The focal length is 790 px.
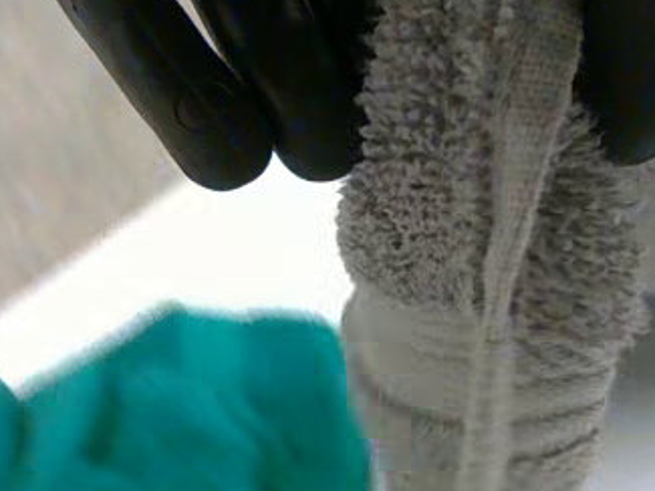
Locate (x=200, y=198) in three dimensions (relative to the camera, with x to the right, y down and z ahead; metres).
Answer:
(-0.094, -0.037, 0.610)

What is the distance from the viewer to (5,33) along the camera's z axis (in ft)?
1.81

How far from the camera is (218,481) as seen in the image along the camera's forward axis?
0.31m

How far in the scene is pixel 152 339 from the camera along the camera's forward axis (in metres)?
0.41

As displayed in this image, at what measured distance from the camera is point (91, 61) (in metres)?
0.58

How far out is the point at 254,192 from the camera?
0.57 meters

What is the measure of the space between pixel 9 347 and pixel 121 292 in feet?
0.31

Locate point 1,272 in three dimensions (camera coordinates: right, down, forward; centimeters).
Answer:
(-24.3, 1.9, 62.5)

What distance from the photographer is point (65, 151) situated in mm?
603

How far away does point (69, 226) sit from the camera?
0.63 metres

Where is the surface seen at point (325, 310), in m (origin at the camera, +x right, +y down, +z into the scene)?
(0.000, 0.034, 0.420)

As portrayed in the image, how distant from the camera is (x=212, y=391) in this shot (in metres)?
0.35

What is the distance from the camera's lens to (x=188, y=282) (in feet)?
1.72
